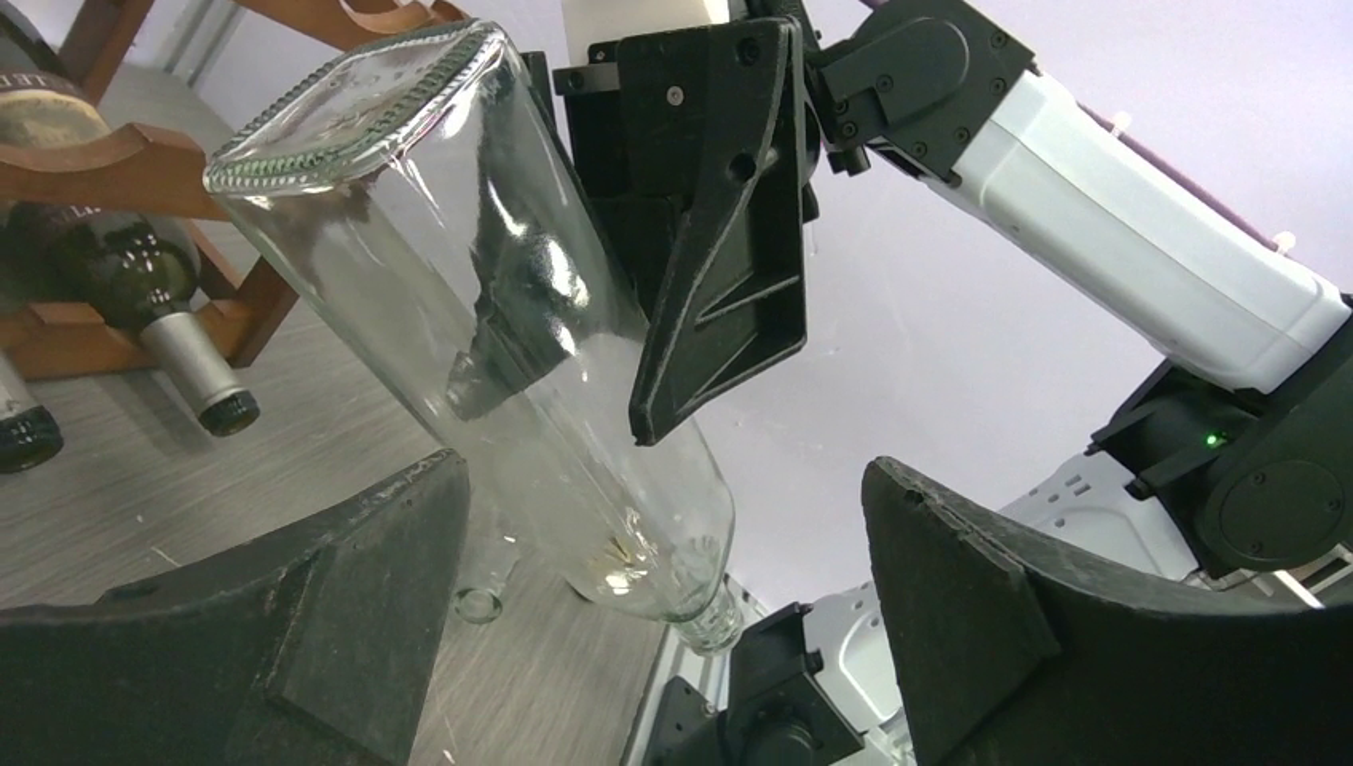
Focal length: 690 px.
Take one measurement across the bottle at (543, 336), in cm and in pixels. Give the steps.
Physical size ≈ 19.2 cm
Endpoints: (320, 69), (727, 557)
Size in the image = √((727 − 320)² + (557 − 69)²) = 635 px
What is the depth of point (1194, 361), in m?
0.30
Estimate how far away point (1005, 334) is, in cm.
63.4
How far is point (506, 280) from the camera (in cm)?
14.5
